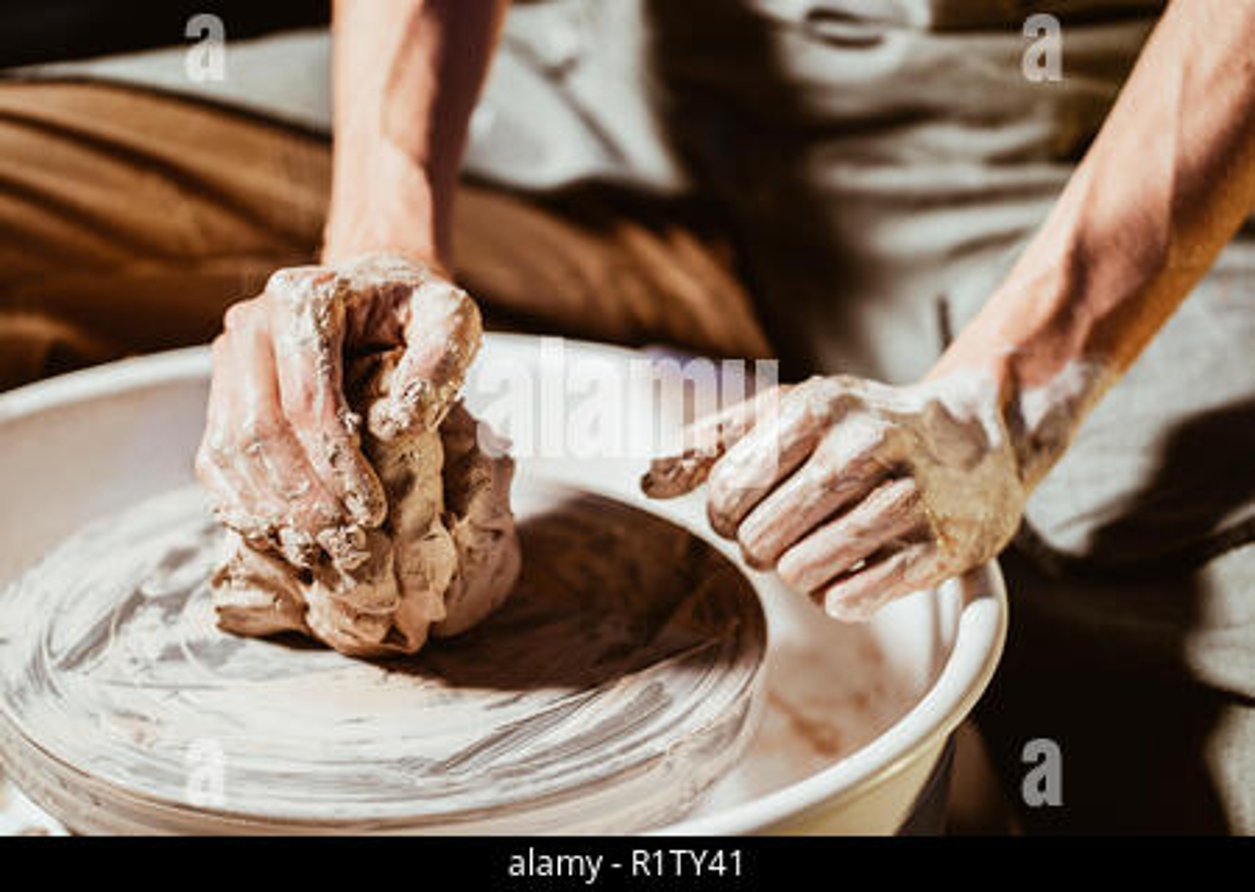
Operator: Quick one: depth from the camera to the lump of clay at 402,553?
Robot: Depth: 89.6 centimeters.
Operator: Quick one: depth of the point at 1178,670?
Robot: Depth: 102.9 centimeters.
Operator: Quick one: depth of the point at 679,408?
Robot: Depth: 119.8 centimeters.
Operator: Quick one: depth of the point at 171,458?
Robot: Depth: 120.5 centimeters.
